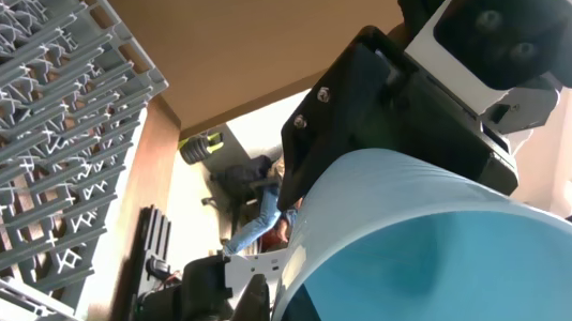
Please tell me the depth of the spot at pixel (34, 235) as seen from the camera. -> 38.7 cm
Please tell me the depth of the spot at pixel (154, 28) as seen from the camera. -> 69.2 cm
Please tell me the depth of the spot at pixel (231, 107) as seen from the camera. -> 87.7 cm
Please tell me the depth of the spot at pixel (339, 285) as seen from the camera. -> 13.6 cm
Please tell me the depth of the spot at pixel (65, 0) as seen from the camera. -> 52.1 cm
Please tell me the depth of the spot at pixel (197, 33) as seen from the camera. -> 71.6 cm
